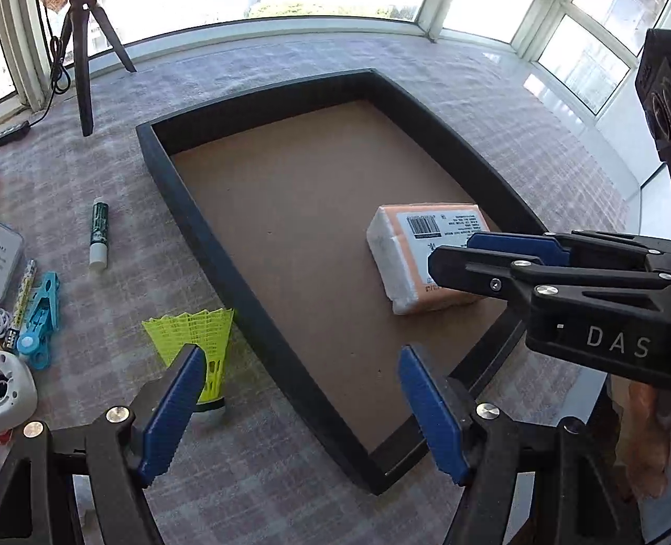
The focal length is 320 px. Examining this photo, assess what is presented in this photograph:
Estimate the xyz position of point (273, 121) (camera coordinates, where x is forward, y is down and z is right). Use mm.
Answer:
(333, -172, -68)

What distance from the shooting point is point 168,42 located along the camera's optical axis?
1.146 feet

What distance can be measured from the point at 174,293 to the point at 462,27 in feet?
3.55

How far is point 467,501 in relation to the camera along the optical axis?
5.1cm

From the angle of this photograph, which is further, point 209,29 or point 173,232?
point 209,29

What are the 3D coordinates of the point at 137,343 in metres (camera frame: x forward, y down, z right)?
(0.201, 0.054, -0.144)

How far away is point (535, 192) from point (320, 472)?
48.7cm

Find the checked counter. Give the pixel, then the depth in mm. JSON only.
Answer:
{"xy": [256, 508], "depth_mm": 175}

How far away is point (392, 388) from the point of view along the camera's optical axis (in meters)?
0.24

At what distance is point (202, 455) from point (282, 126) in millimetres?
333

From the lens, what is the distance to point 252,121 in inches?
12.39

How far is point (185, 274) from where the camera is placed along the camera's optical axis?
0.772 ft

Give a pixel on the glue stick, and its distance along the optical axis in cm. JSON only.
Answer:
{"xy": [99, 232], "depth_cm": 21.2}

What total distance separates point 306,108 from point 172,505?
1.368ft

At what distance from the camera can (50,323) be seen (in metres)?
0.18

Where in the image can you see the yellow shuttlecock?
(198,328)

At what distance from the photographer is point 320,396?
0.604 ft

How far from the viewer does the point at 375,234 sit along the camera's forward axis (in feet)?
0.89

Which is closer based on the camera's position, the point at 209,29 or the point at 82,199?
the point at 82,199

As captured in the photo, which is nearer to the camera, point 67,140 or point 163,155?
point 163,155
